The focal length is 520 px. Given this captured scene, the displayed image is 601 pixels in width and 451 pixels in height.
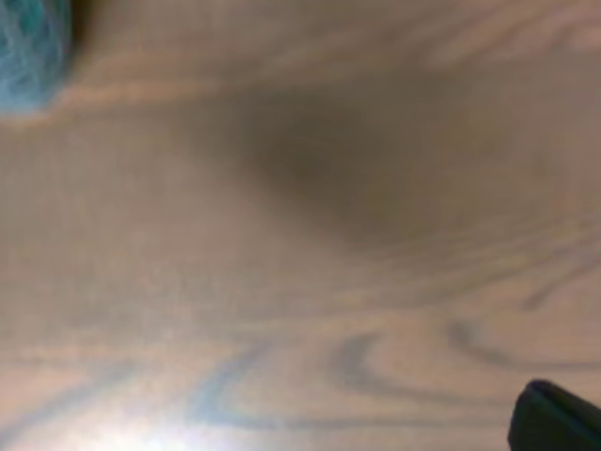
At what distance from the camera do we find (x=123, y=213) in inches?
13.77

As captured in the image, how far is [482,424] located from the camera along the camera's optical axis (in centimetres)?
34.3

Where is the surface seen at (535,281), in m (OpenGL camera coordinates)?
(0.154, -0.037, -0.367)

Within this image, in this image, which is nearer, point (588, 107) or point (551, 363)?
point (551, 363)

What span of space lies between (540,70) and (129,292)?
1.093 ft

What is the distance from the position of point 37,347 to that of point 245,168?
185mm

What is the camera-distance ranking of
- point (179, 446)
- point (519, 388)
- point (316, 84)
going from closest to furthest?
point (179, 446) < point (519, 388) < point (316, 84)

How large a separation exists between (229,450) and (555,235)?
0.259 metres

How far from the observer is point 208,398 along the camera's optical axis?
32.9cm

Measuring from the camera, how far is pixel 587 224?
379 mm

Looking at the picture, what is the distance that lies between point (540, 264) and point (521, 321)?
1.61 inches

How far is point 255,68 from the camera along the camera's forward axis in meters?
0.383

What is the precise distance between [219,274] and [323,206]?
0.277 feet

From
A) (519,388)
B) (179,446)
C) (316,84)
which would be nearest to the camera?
(179,446)

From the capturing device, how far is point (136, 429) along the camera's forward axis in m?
0.320

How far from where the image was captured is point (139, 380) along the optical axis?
32.7cm

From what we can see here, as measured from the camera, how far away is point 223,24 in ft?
1.276

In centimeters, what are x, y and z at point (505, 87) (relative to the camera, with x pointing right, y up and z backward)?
(14.5, 9.9, -39.7)

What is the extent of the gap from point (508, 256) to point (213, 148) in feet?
0.701

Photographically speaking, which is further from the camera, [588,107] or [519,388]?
[588,107]

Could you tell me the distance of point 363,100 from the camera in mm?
385

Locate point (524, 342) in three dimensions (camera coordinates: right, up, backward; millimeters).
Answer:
(144, -76, -357)

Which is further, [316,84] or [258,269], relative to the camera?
[316,84]
